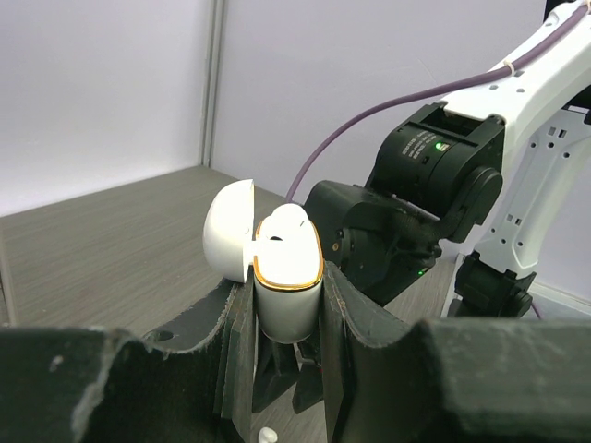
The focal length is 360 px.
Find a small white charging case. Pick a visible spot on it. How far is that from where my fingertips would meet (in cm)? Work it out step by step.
Where the fingertips would meet: pixel (288, 268), depth ≈ 14.9 cm
Small white charging case: pixel (283, 254), depth ≈ 11.6 cm
Forward = object depth - fingertip depth = 11.6 - 14.9 = -3.3 cm
Right of the fingertips ≈ -0.1 cm
Down from the fingertips ≈ -0.8 cm
Total distance = sqrt(forward^2 + right^2 + down^2) = sqrt((-3.3)^2 + (-0.1)^2 + (-0.8)^2) = 3.4 cm
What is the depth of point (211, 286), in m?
0.548
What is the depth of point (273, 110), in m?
0.900
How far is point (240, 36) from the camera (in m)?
0.884
